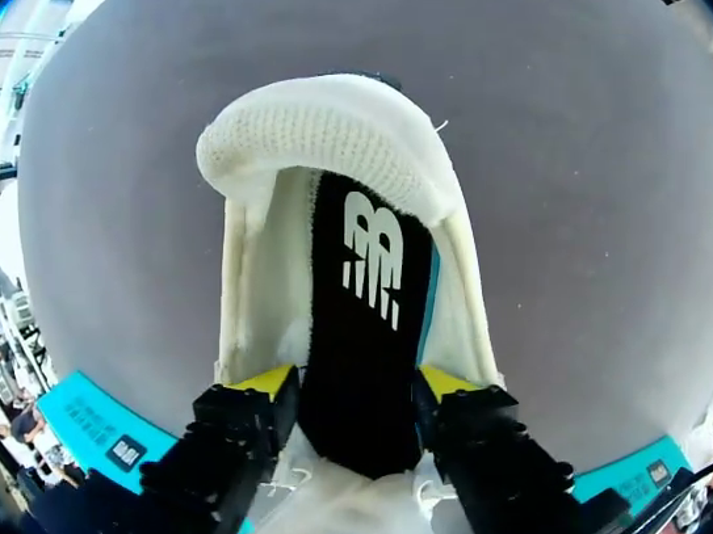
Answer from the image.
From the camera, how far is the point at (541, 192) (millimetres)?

about 136 mm

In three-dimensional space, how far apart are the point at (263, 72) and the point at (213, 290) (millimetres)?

about 156 mm

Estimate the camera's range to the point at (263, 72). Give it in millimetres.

about 139 mm

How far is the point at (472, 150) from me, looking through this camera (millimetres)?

about 137 mm

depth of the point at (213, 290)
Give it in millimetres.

about 186 mm

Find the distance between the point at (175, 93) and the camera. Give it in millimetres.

about 149 mm

